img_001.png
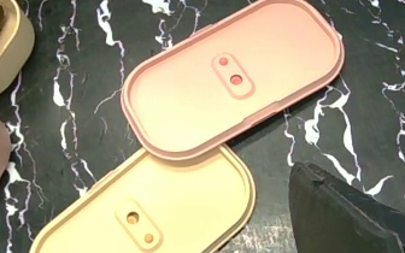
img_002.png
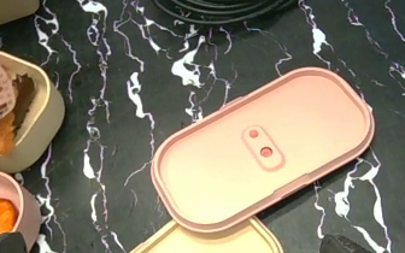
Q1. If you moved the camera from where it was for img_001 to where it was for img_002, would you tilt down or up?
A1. Up

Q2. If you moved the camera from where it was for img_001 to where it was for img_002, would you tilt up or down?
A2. Up

